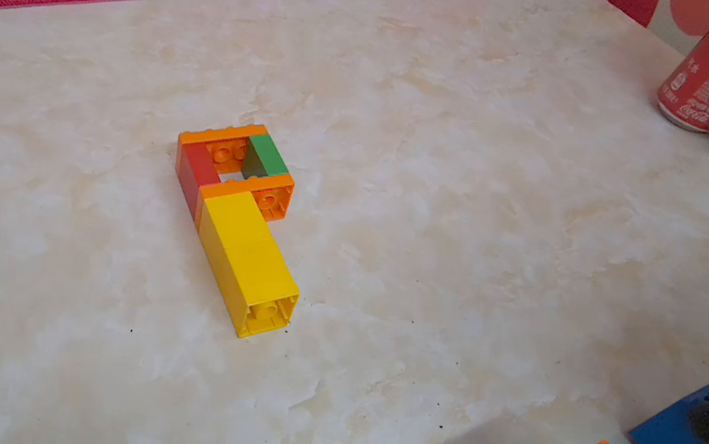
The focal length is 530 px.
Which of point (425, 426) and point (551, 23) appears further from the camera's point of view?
point (551, 23)

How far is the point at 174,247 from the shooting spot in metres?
0.33

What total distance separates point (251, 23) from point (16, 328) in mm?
370

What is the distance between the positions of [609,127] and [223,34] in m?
0.37

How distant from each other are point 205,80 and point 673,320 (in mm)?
381

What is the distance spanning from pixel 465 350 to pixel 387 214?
4.25 inches

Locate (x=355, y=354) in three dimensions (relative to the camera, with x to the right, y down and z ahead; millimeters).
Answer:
(-2, 74, 320)

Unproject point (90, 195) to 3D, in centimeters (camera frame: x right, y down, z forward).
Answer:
(-17.7, -1.8, 32.8)

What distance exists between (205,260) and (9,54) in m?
0.25

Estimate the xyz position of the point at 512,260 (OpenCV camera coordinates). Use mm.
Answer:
(104, 28, 419)

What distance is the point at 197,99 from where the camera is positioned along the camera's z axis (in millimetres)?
427

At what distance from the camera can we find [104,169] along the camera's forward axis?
347mm

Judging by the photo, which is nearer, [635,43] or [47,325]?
[47,325]

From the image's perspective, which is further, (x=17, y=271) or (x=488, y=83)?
(x=488, y=83)

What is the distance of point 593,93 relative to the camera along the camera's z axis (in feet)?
2.03

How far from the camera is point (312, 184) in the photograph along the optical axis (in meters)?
0.41

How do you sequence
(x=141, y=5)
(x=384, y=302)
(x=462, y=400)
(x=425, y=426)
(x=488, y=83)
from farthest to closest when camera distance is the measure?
1. (x=488, y=83)
2. (x=141, y=5)
3. (x=384, y=302)
4. (x=462, y=400)
5. (x=425, y=426)

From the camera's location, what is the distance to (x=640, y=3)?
0.84 meters

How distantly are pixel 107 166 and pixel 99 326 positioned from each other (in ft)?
0.41

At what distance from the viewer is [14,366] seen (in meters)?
0.24

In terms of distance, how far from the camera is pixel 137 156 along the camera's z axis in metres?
0.37

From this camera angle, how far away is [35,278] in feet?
0.90

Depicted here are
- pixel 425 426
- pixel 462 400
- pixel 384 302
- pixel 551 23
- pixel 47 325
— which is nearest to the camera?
pixel 47 325
